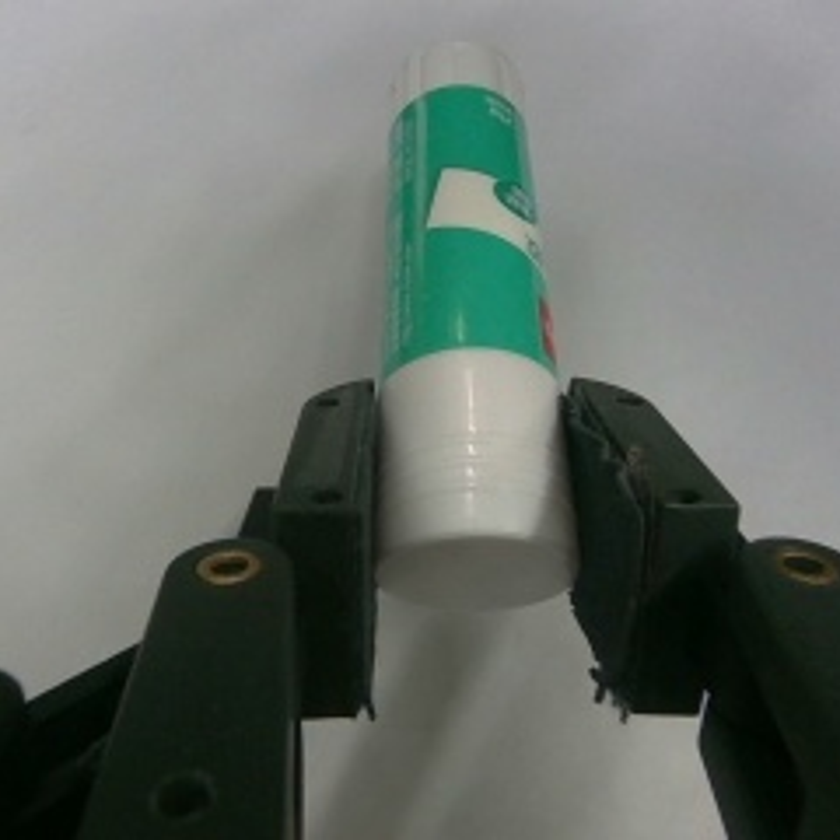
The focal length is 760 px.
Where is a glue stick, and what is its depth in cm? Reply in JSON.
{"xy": [474, 481], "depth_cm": 7.9}
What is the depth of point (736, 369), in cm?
16.1
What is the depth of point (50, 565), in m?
0.135
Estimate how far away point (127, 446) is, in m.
0.148
